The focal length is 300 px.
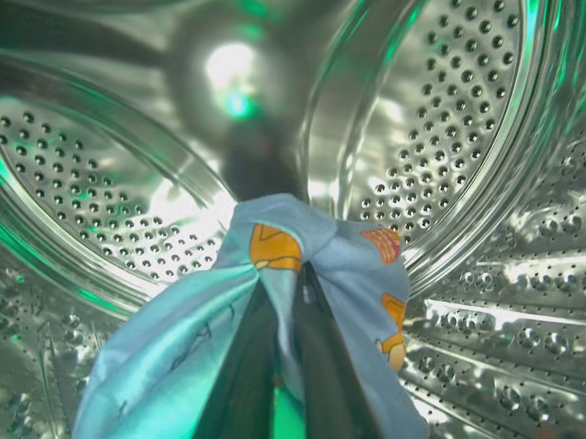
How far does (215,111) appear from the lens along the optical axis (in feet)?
0.821

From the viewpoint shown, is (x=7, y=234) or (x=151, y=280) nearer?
(x=7, y=234)

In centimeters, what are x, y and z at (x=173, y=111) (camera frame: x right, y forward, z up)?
(-10.3, 25.1, 9.2)

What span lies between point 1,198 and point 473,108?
44.2cm

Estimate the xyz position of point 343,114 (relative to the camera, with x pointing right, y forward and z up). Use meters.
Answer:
(0.043, 0.255, 0.090)

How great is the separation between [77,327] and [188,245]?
12.7 centimetres

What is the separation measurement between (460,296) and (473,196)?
0.327 feet

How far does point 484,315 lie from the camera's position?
0.255m

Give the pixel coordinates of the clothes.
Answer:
[199,341]

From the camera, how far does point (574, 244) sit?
0.212 m

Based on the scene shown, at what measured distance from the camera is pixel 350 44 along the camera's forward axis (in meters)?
0.229

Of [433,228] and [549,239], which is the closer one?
[549,239]

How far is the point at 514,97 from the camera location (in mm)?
251

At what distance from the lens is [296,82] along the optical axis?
23.9 cm

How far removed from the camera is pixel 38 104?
9.74 inches

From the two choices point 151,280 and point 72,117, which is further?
point 151,280

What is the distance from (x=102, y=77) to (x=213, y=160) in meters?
0.108

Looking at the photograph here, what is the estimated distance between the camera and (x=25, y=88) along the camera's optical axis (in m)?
0.237
